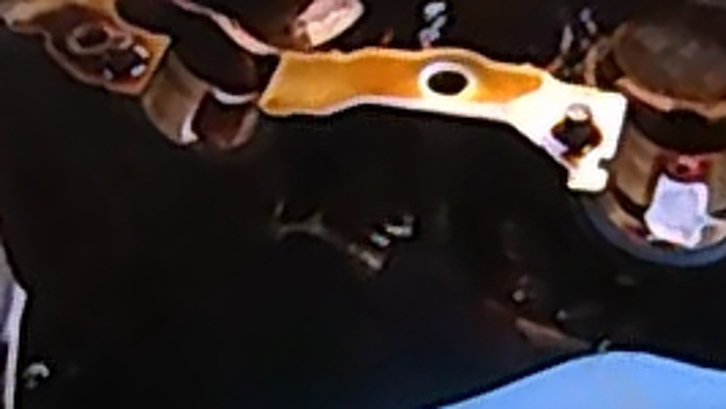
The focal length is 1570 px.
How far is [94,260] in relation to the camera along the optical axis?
14.93 inches

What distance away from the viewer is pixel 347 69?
331 mm

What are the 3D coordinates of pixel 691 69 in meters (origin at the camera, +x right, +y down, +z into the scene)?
(0.075, -0.031, 0.363)

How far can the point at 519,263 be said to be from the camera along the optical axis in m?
0.37

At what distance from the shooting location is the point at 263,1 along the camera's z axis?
1.227ft

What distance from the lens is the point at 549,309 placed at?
0.37 meters

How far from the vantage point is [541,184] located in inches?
14.61

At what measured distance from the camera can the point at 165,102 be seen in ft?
1.11

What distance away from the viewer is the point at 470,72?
1.079ft

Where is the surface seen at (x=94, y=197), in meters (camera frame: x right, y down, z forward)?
(-0.064, -0.002, 0.369)

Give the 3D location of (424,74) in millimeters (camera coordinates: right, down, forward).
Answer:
(13, -27, 331)

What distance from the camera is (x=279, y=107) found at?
12.86 inches
